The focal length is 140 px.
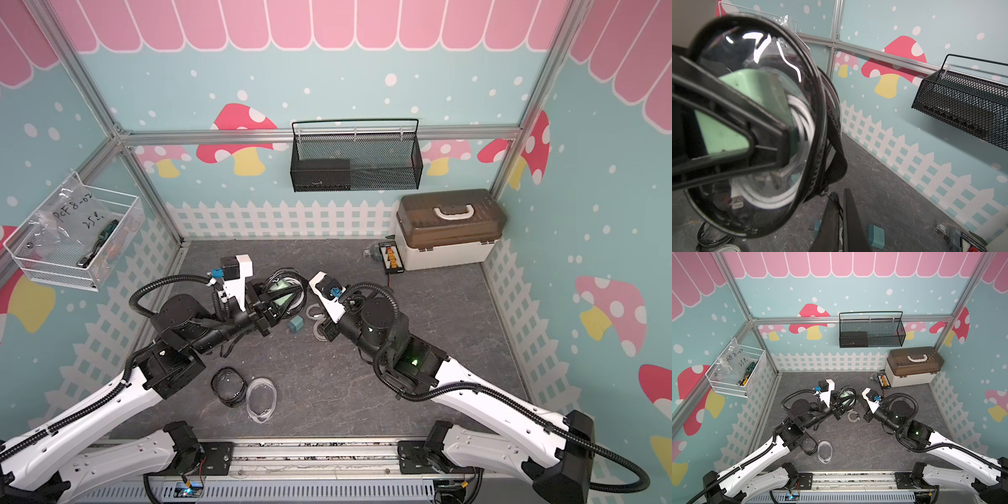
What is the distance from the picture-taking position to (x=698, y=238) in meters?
0.324

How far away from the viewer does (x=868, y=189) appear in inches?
21.57

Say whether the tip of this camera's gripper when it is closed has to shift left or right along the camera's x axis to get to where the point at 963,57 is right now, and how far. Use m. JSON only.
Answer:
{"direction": "right", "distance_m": 0.349}

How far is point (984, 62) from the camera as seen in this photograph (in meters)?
0.407

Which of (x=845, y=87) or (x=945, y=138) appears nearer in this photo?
(x=945, y=138)

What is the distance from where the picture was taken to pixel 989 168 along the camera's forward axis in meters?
0.451

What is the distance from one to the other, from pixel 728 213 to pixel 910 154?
658mm

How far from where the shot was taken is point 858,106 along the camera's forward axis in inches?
30.43

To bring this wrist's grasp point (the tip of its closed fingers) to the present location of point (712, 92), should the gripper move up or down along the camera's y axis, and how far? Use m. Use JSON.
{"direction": "up", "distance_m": 0.060}

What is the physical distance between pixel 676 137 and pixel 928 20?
25.78 inches

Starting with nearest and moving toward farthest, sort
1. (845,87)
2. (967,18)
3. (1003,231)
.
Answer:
(967,18) < (1003,231) < (845,87)

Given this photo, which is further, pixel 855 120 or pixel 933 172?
pixel 855 120

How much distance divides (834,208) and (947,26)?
0.609 metres

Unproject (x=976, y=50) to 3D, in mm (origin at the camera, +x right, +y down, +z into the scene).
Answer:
(403, -207, 413)

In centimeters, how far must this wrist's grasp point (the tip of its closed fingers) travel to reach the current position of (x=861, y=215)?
43.5

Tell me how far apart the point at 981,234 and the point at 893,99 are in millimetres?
546

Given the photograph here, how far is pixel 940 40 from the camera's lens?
1.525 feet

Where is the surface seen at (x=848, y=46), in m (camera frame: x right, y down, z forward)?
(0.041, -0.373, 0.698)

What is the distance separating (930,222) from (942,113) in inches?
14.39

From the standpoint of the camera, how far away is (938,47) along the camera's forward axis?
1.553 ft

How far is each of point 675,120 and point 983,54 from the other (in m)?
0.629

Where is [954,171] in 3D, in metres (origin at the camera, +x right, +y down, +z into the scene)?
(0.414, 0.155, 0.521)

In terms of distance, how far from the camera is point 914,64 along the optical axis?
50.6 cm

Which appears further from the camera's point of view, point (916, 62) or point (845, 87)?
point (845, 87)

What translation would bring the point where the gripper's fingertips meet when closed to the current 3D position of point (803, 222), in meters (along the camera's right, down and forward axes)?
(-0.105, 0.213, 0.317)

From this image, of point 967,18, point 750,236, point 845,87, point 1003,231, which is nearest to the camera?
point 750,236

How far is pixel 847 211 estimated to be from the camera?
0.074 m
